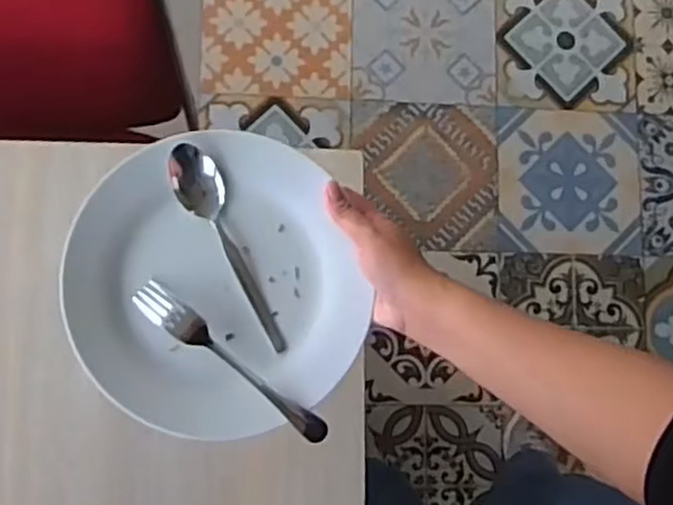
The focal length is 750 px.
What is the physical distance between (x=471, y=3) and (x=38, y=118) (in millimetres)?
943

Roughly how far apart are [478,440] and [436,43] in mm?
801

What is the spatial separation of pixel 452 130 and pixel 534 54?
247 millimetres

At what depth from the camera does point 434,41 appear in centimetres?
153.3

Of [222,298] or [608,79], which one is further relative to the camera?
[608,79]

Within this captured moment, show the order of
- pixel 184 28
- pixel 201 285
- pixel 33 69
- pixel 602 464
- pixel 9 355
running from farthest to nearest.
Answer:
pixel 184 28, pixel 33 69, pixel 9 355, pixel 201 285, pixel 602 464

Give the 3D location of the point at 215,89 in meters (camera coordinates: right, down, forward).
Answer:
(-0.239, -0.323, 1.488)

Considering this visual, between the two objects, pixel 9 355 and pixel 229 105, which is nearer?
pixel 9 355

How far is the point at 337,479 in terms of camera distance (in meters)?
0.709

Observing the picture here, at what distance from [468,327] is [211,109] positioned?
1.082 meters

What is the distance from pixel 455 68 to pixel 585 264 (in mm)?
478

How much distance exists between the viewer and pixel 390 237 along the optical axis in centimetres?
54.8

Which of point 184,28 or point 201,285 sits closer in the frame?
point 201,285

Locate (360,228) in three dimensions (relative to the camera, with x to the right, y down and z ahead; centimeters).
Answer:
(1.8, -1.8, 55.6)

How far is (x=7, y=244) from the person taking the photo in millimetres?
711

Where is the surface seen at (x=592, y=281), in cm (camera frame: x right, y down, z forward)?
(51.6, 5.8, 150.0)

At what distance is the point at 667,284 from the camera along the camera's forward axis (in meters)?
1.519

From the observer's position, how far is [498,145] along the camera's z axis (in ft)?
4.995

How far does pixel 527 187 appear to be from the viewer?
4.976ft

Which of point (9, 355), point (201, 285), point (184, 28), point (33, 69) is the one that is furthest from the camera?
point (184, 28)

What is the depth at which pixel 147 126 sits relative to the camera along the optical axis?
1.030m

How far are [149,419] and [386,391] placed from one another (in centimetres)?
92.8

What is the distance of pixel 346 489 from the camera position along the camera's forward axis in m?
0.709
